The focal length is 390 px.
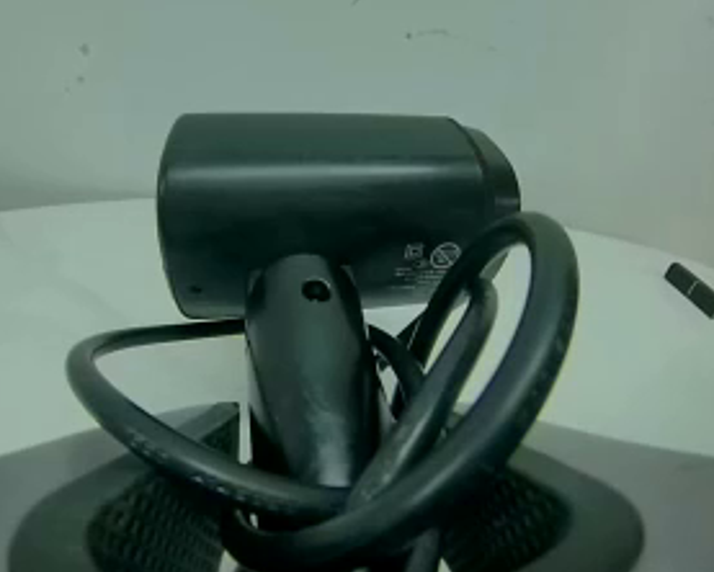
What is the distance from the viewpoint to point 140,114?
304 mm

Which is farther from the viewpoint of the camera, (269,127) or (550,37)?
(550,37)

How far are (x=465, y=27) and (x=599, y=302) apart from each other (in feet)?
0.99

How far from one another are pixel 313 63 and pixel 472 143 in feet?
0.87

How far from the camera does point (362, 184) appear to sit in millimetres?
114

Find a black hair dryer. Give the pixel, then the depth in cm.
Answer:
(333, 212), 11.4 cm

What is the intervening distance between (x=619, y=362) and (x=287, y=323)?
297 millimetres

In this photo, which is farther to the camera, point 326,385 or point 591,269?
point 591,269

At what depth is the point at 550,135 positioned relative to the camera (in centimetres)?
44.2

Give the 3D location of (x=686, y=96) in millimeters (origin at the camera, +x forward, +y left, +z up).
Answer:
(474, -536, 277)

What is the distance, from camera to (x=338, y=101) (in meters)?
0.35

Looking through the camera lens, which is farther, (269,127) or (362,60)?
(362,60)

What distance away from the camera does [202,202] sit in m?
0.10

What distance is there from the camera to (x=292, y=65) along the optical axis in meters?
0.32

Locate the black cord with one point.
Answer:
[524,328]

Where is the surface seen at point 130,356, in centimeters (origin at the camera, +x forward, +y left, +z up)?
(21.2, 13.3, -4.6)

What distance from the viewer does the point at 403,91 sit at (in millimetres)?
359

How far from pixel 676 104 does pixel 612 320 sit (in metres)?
0.44

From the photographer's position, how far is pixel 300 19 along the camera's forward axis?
291mm
